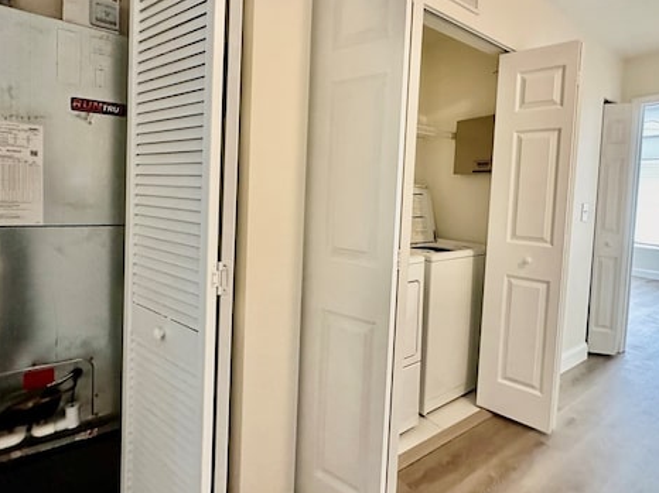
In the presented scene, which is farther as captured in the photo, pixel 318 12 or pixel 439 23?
pixel 439 23

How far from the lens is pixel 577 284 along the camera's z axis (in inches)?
131

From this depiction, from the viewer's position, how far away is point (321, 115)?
58.9 inches

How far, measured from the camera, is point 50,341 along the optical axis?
1517mm

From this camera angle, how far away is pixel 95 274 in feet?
5.18

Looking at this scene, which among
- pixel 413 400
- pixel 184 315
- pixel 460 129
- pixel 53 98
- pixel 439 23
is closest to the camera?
pixel 184 315

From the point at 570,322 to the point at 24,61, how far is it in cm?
365

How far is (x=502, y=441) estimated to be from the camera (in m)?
2.32

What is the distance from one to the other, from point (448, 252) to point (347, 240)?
1.20m

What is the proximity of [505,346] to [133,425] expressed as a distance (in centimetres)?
195

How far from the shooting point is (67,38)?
1.40m

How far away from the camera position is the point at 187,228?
3.80ft

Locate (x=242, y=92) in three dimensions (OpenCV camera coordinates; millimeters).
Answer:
(-287, -512, 1367)

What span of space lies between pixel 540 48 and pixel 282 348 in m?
2.02

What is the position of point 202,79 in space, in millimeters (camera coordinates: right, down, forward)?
(-323, -428, 1054)

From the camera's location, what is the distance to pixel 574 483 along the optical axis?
1999 millimetres

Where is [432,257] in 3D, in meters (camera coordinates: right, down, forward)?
(0.56, 0.06, 2.33)

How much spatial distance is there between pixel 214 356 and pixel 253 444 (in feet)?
1.85

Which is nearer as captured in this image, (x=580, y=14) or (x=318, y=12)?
(x=318, y=12)

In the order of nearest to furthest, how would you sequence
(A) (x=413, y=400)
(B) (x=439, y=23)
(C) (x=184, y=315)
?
(C) (x=184, y=315) < (B) (x=439, y=23) < (A) (x=413, y=400)

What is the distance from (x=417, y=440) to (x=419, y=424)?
14 centimetres

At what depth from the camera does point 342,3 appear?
140cm
